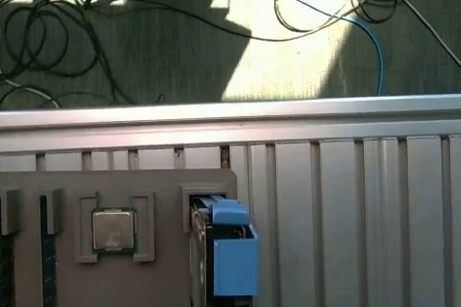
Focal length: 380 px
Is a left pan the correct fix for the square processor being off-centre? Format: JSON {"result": "yes"}
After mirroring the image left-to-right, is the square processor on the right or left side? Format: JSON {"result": "right"}
